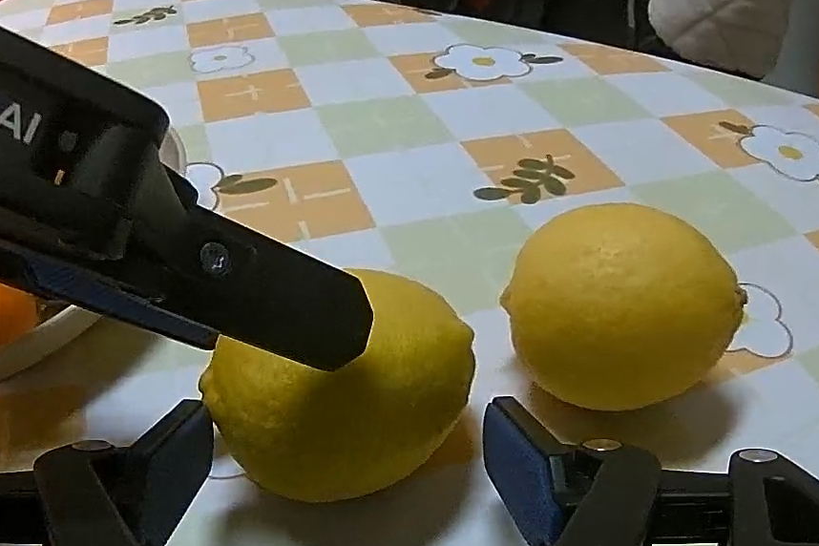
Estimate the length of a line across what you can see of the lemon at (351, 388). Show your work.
Real span ~ 5.7 cm
Opposite edges: (228, 451), (470, 328)
Span in the image = sqrt((470 - 228)**2 + (451 - 328)**2) = 271 px
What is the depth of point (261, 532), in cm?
17.0
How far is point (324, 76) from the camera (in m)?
0.390
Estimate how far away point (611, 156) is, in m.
0.309
